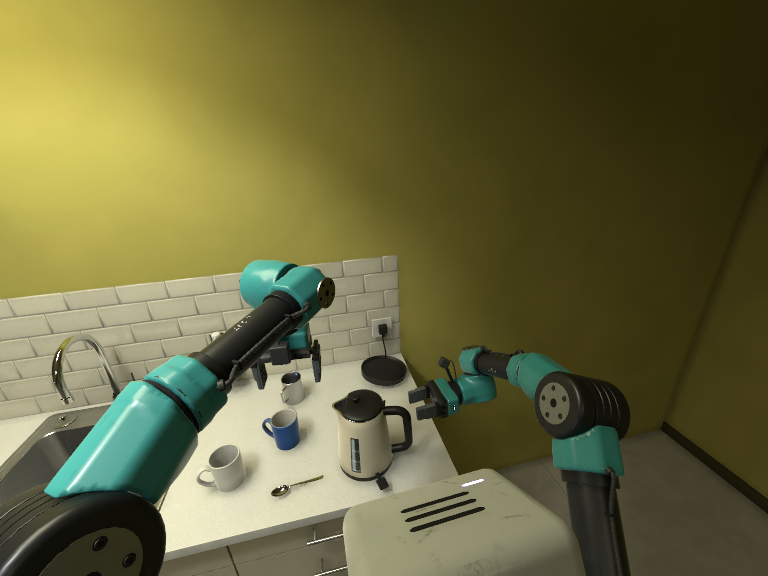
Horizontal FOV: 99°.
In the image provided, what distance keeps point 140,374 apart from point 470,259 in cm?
134.1

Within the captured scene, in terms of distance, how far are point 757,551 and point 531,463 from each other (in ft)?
3.09

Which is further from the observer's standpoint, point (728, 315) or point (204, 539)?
point (728, 315)

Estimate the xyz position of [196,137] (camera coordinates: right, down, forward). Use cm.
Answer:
(-56.5, -45.3, 99.4)

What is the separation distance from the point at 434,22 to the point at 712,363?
2168mm

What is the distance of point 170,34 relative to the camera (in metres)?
0.89

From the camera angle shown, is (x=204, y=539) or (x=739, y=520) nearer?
(x=204, y=539)

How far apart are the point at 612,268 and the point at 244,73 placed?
1.66m

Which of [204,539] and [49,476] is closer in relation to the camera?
[204,539]

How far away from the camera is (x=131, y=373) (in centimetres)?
114.7

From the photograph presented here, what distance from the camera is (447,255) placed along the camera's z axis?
1.32 metres

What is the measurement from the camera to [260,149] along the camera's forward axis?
3.420 feet

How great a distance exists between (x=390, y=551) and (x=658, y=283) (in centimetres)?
202.2

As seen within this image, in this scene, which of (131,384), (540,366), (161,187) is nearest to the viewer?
(131,384)

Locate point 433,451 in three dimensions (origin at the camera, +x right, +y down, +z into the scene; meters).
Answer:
(0.147, 0.484, 0.977)

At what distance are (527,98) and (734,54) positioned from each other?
0.87m

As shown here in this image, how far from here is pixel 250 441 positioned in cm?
104.3

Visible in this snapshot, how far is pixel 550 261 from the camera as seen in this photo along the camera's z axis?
1440 mm

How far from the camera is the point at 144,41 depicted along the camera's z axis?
88.8 cm

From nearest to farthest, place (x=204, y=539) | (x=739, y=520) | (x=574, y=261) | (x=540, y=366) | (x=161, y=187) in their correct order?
(x=540, y=366) → (x=204, y=539) → (x=161, y=187) → (x=574, y=261) → (x=739, y=520)

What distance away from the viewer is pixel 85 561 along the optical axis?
0.23 meters

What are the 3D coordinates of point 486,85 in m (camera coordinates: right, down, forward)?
(0.346, -0.684, 1.114)

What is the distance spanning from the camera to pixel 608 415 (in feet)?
1.69
